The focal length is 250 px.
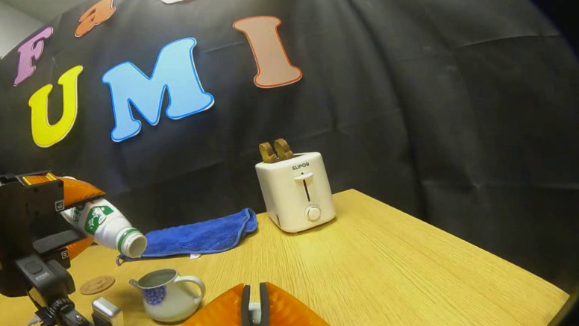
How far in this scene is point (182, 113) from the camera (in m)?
0.628

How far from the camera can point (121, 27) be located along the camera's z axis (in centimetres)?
58.7

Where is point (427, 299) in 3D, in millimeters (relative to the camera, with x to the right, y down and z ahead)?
(136, 133, 154)

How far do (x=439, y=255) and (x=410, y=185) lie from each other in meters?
0.350

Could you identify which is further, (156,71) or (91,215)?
(156,71)

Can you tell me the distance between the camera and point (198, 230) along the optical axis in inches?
19.72

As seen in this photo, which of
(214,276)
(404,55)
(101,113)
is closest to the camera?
(214,276)

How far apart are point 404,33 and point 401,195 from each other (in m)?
0.479

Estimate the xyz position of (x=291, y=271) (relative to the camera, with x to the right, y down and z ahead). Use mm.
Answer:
(8, 167, 291)

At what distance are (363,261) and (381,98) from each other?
0.489 metres

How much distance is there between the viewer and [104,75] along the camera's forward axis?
0.580 meters

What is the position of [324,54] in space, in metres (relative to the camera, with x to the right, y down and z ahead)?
(0.126, -0.399, 0.688)

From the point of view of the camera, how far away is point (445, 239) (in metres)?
0.247

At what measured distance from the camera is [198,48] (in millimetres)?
637

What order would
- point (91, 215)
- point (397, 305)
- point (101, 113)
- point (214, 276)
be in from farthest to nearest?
1. point (101, 113)
2. point (214, 276)
3. point (91, 215)
4. point (397, 305)

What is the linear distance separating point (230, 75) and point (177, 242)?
1.787 ft

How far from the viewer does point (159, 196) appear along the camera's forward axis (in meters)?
0.618

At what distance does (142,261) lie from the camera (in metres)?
0.424

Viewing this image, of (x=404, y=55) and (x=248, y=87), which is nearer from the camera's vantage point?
(x=404, y=55)

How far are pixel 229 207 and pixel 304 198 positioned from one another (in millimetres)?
306

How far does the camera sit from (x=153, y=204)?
2.020 feet

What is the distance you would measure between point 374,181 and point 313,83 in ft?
1.224
